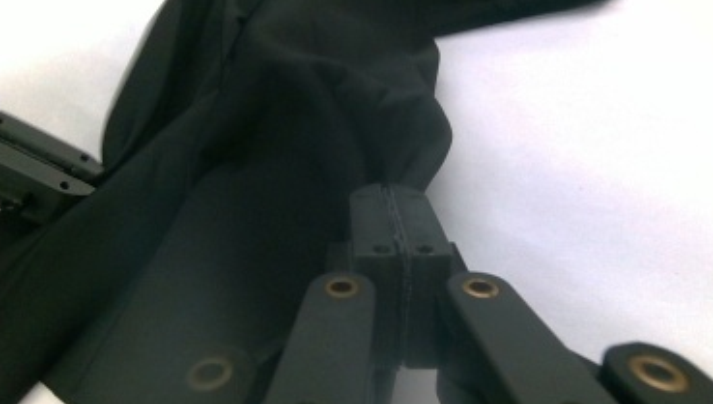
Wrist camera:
Question: At what distance from the camera does the spot at pixel column 611, row 12 appear (m)?
Answer: 0.222 metres

Question: Find how much deeper the spot at pixel column 627, row 45 is than the spot at pixel column 155, row 314 in this image. (in m)
Answer: 0.080 metres

Question: Depth-wise, the spot at pixel column 540, row 346 or the spot at pixel column 109, row 82: which comes first?
Answer: The spot at pixel column 540, row 346

Question: Tell me how far it is between the spot at pixel column 109, row 82 and the spot at pixel column 116, row 236. (in m)
Answer: 0.108 metres

